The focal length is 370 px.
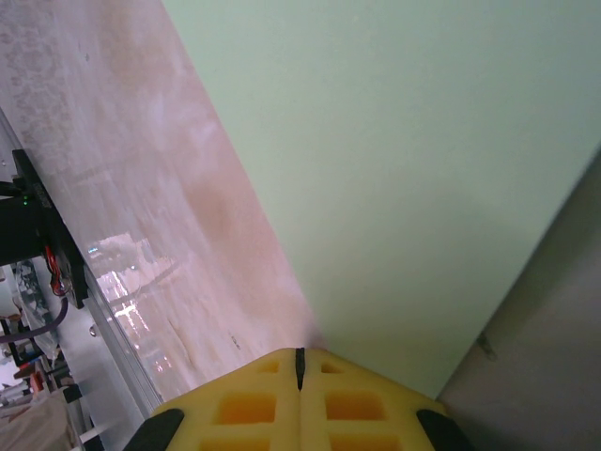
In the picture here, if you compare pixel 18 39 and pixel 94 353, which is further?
pixel 94 353

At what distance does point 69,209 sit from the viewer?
287 millimetres

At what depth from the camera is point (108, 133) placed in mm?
166

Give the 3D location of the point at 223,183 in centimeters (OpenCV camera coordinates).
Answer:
(-2.1, -1.3, 10.2)

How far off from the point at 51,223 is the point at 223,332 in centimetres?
29.7

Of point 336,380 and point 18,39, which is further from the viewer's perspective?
point 18,39

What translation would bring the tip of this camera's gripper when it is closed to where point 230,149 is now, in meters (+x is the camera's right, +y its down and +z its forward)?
(-0.019, -0.056, 0.002)

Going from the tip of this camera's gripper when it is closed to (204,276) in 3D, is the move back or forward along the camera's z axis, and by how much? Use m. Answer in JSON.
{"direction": "forward", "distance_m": 0.035}

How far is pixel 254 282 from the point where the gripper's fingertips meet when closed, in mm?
27

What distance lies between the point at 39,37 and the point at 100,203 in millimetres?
103

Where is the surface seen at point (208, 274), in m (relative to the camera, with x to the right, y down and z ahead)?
(-0.031, 0.015, 0.125)

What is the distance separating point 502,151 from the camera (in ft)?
0.156

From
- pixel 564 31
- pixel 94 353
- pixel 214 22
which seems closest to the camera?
pixel 564 31

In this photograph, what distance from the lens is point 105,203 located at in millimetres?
201

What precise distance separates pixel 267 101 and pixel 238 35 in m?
0.017

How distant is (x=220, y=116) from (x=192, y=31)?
2.3 cm

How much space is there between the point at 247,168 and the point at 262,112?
16 millimetres

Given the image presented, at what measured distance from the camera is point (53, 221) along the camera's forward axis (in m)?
0.339

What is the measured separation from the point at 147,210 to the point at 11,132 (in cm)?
41.5

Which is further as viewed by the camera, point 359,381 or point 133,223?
point 133,223

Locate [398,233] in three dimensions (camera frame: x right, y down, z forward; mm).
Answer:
(17, 1, 63)

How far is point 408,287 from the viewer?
0.212 ft

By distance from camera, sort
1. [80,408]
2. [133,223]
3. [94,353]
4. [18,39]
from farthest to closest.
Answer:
[80,408] → [94,353] → [18,39] → [133,223]

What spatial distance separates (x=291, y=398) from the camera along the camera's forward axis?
0.067 metres

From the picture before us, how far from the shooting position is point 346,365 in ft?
0.262

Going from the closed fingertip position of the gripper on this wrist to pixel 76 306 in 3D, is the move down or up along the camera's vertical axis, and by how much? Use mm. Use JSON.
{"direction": "down", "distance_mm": 37}

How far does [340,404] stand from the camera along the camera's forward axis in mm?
71
